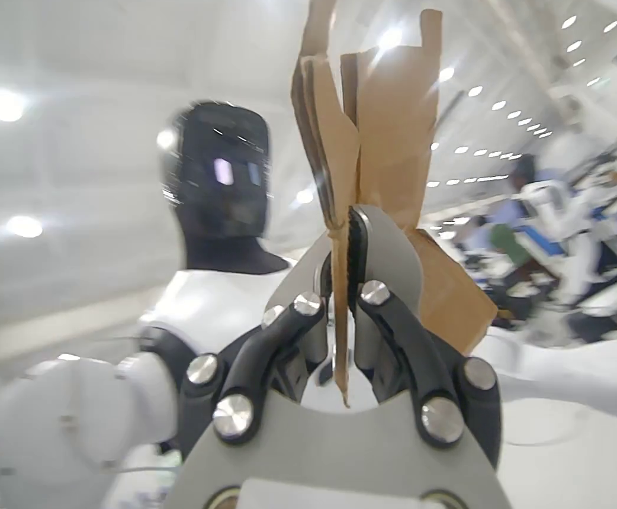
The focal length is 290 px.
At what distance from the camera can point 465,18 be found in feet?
13.683

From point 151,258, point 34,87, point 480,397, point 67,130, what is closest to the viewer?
point 480,397

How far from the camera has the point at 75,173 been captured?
3.720 m

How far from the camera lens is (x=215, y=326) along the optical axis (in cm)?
34.3

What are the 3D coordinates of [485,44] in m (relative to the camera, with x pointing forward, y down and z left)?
(4.563, -3.905, -3.316)

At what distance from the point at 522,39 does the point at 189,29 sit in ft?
18.714

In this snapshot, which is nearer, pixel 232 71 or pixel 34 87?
pixel 34 87

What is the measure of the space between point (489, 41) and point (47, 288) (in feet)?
28.009

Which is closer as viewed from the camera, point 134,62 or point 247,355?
point 247,355

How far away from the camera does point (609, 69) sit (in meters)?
4.219

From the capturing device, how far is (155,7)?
292.6 cm

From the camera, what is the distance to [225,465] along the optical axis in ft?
0.189

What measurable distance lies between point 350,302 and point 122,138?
181.32 inches

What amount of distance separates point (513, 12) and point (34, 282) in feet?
28.871

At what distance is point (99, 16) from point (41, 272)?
353.9cm

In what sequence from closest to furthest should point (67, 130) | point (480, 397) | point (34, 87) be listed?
point (480, 397) → point (34, 87) → point (67, 130)

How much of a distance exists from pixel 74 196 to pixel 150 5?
259.4cm

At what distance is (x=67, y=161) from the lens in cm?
359.5

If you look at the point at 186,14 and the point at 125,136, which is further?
the point at 125,136

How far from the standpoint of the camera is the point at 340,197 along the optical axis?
9.1 centimetres

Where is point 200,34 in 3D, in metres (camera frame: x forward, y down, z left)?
(3.301, -2.734, 1.343)

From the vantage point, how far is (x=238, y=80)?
3.879 meters

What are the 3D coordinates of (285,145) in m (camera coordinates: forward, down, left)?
(4.840, -1.895, 0.351)
